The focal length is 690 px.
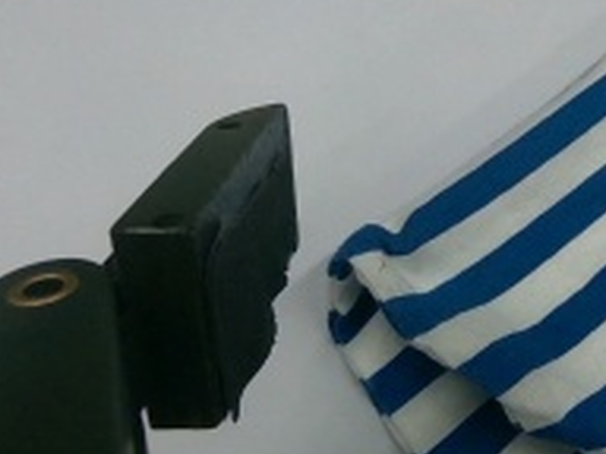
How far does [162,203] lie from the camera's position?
8.1 centimetres

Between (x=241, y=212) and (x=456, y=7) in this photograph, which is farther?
(x=456, y=7)

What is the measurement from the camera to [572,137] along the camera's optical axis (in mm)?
168

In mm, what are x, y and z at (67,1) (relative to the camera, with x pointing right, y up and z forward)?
(-65, 65, 208)

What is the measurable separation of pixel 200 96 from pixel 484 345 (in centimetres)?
9.9

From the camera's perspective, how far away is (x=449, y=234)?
15.8cm

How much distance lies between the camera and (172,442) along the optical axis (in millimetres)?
144

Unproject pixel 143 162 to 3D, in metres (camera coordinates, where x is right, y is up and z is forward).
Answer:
(-0.037, 0.016, 0.178)

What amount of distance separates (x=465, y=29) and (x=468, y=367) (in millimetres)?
103

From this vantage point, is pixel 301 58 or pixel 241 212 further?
pixel 301 58

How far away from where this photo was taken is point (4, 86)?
0.194 metres

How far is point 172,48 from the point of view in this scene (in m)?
0.197

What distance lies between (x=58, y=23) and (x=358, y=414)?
137 millimetres

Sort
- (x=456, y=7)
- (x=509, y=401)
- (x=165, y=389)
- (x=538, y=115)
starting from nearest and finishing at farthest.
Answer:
(x=165, y=389)
(x=509, y=401)
(x=538, y=115)
(x=456, y=7)

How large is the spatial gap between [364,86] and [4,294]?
0.125 m

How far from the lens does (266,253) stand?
0.095 m

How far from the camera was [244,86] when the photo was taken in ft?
0.618

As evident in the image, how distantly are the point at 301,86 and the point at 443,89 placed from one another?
0.038 m

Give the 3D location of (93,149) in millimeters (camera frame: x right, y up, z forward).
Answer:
(-50, 19, 181)

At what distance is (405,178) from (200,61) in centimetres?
6.7

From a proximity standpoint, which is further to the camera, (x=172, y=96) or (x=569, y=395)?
(x=172, y=96)

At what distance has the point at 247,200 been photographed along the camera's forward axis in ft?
0.292

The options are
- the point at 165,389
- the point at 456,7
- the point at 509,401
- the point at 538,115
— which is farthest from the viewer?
the point at 456,7
